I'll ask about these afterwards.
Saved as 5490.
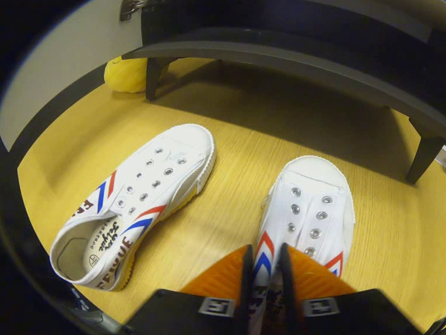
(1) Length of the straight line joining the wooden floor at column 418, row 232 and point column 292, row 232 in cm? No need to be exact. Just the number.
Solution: 19
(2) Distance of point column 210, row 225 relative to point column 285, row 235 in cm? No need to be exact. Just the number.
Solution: 7
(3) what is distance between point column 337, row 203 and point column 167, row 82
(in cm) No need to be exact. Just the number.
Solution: 38
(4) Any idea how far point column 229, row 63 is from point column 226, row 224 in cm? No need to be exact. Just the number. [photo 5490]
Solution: 41
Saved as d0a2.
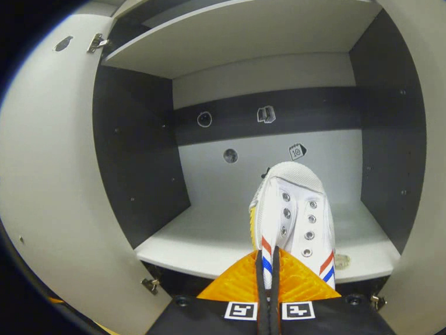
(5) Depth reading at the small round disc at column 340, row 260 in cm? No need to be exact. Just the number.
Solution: 20
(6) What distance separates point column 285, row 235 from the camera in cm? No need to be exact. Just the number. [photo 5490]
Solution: 12
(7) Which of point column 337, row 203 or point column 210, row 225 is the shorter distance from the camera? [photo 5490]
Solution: point column 337, row 203
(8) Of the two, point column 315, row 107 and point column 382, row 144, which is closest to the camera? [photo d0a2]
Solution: point column 382, row 144
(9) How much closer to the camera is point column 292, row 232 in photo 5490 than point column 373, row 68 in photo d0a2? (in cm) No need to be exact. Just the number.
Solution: 9
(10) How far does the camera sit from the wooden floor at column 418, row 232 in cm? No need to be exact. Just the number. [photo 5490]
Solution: 12
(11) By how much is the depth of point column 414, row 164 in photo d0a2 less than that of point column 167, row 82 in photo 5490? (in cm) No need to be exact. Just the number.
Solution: 19
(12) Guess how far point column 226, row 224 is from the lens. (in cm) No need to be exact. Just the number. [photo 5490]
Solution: 16
